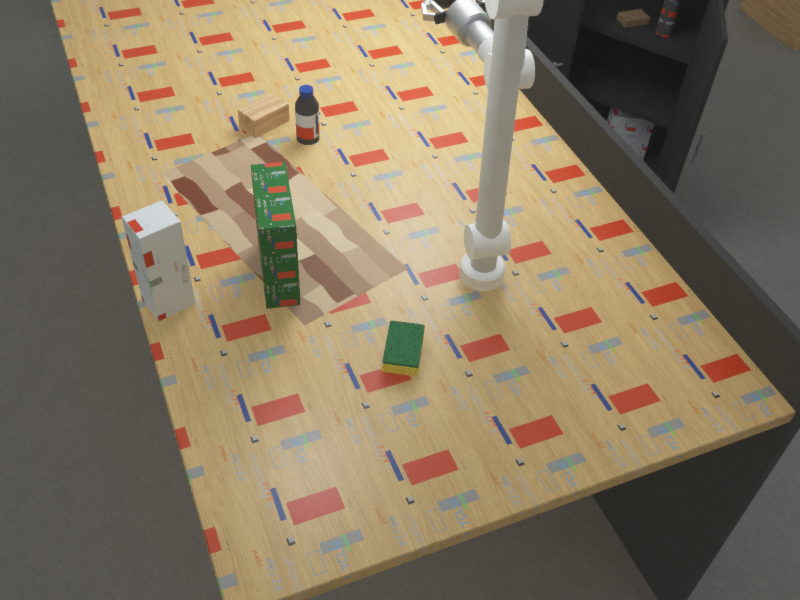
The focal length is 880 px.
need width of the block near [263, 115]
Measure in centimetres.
7
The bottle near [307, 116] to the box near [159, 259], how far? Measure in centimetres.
55
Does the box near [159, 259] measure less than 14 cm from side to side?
Yes
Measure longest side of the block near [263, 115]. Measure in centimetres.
12
